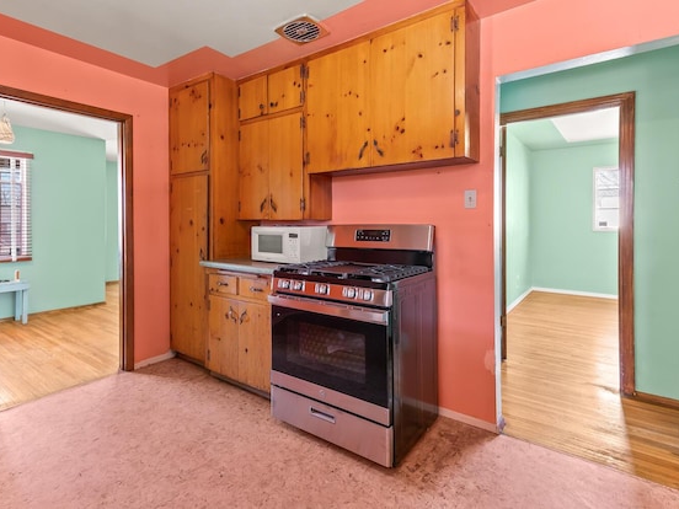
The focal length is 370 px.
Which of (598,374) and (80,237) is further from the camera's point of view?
(80,237)

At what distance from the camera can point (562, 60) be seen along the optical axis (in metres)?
2.07

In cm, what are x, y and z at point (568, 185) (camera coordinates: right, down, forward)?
(405, -123, 685)

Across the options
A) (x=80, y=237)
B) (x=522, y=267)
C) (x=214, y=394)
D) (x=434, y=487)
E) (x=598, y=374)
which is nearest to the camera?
(x=434, y=487)

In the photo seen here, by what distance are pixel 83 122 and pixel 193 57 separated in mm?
2763

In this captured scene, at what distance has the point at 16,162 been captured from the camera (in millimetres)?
4761

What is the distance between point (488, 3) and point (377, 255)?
159 centimetres

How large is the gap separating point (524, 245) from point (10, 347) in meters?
7.36

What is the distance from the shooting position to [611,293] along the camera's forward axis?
258 inches

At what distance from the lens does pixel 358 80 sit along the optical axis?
96.4 inches

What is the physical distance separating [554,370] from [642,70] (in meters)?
2.40

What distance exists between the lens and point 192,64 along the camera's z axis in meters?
2.88

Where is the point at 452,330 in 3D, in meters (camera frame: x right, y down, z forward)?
(0.72, 0.48, 2.43)

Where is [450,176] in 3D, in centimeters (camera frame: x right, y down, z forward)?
(71, -50, 242)

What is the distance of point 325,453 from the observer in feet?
6.75

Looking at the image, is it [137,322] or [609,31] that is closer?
[609,31]

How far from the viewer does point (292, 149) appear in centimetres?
281

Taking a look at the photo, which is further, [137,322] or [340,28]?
[137,322]

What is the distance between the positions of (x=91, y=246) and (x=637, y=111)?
21.6 feet

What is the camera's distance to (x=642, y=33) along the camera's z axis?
1.89 meters

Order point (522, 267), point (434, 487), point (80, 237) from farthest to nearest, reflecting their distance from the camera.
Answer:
point (522, 267)
point (80, 237)
point (434, 487)

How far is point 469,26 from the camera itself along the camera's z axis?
212cm

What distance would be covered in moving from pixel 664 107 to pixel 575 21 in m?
1.26
